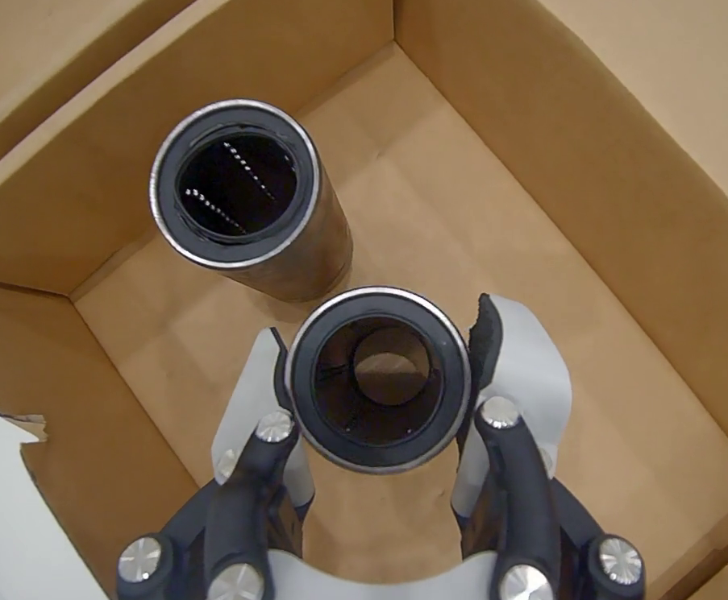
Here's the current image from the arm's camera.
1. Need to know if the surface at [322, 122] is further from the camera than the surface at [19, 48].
Nope
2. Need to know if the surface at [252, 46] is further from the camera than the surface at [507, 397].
Yep
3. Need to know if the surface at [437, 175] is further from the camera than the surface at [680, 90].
Yep
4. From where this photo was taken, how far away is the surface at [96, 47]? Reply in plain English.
As far as I can tell, the surface at [96, 47] is 141 mm from the camera.
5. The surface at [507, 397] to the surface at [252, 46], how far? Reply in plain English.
Measured point to point, the surface at [507, 397] and the surface at [252, 46] are 156 mm apart.
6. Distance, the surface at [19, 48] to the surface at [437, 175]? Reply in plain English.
Straight-line distance, the surface at [19, 48] to the surface at [437, 175]: 241 mm.
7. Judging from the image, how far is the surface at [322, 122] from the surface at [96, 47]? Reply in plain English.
From the surface at [322, 122] to the surface at [96, 47] it is 89 mm.
